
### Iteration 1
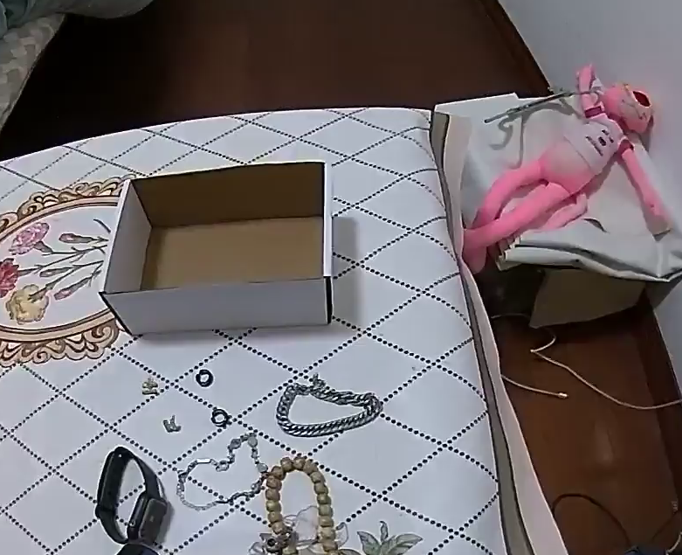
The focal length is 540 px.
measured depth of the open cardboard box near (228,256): 19.1 in
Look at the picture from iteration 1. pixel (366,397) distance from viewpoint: 16.1 in
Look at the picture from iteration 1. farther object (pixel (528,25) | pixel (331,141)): pixel (528,25)

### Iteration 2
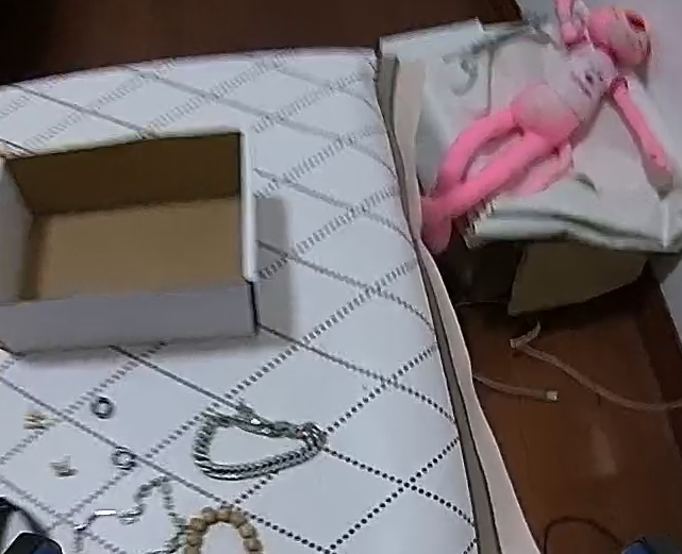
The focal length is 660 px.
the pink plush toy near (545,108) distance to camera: 34.0 in

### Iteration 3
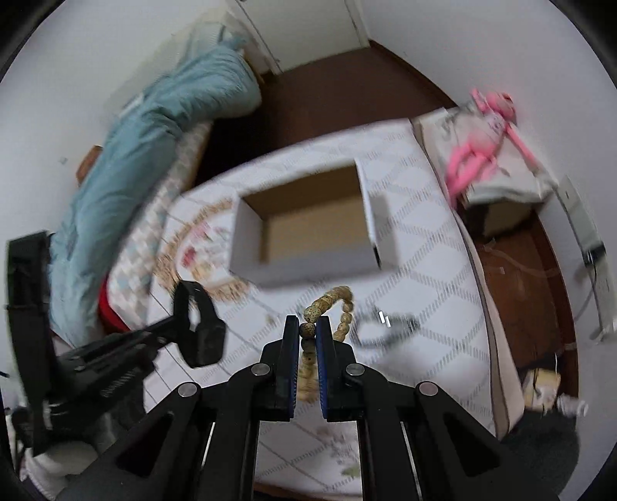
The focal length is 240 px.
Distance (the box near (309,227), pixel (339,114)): 42.6 in

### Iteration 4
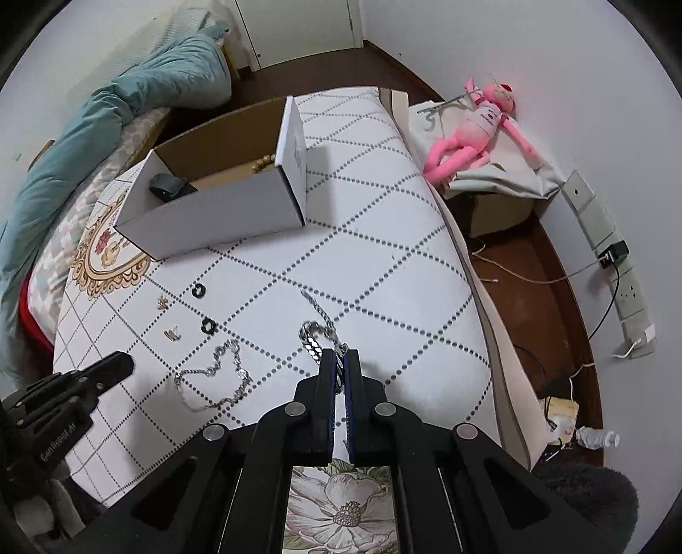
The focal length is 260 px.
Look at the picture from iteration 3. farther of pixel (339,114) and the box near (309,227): pixel (339,114)
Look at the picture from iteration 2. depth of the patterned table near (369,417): 15.9 in
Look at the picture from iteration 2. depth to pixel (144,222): 18.4 in
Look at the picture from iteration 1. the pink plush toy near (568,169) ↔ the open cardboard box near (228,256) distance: 25.0 in
